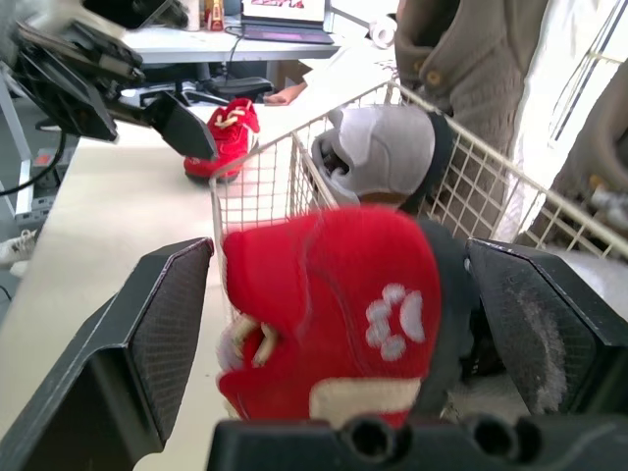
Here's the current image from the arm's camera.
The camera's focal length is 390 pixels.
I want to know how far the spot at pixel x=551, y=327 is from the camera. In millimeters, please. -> Looks like 70 millimeters.
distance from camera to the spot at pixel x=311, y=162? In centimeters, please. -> About 25.7 centimeters from the camera.
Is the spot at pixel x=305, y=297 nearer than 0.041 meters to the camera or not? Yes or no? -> no
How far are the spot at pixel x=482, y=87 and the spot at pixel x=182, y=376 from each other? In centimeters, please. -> Just about 21.8 centimeters.
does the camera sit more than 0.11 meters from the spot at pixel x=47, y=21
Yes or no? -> yes
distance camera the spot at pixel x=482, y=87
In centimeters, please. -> About 21.9 centimeters from the camera.
